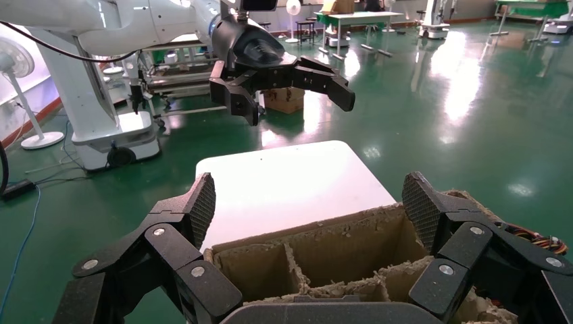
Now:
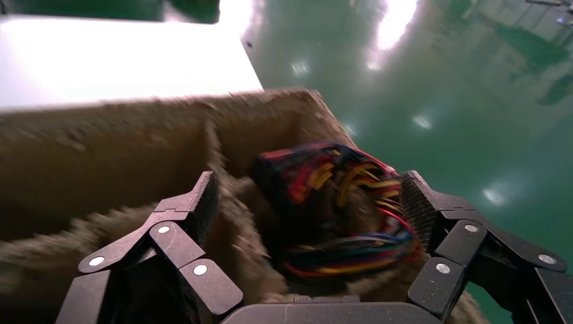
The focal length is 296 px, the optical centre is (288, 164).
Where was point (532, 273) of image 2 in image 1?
on the gripper
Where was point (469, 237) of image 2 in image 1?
on the gripper
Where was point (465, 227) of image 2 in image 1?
on the gripper
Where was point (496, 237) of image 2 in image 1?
on the gripper
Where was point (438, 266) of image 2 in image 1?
on the gripper
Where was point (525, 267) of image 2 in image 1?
on the gripper
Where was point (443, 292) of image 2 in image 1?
on the gripper
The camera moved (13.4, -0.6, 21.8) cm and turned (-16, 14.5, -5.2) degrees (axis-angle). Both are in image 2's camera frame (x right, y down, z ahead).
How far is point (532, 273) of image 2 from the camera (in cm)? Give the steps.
In image 1: it moves with the camera, so can't triangulate
Depth by eye ≈ 8.6 cm
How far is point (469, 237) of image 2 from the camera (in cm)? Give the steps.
In image 1: it moves with the camera, so can't triangulate
Depth by eye ≈ 9.5 cm
